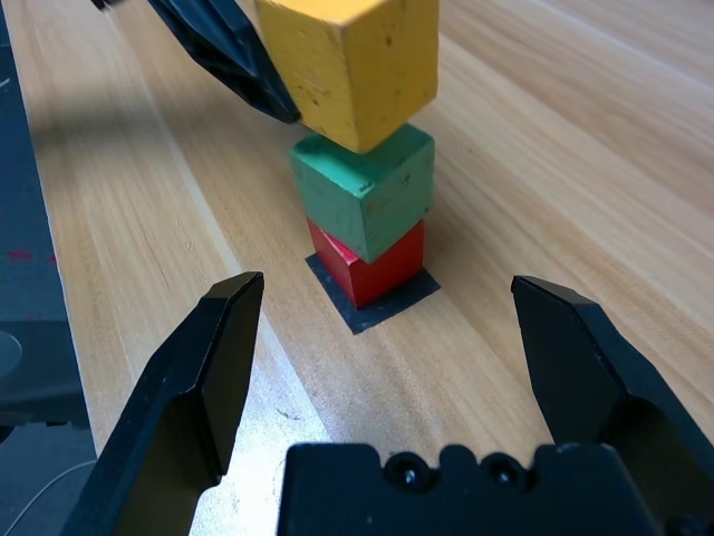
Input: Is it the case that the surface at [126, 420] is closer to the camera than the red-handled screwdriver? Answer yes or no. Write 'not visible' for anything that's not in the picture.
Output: not visible
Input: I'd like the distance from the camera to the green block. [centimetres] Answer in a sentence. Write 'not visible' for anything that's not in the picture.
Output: It's about 15.6 cm away.
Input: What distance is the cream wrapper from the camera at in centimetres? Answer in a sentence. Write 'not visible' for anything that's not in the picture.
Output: not visible
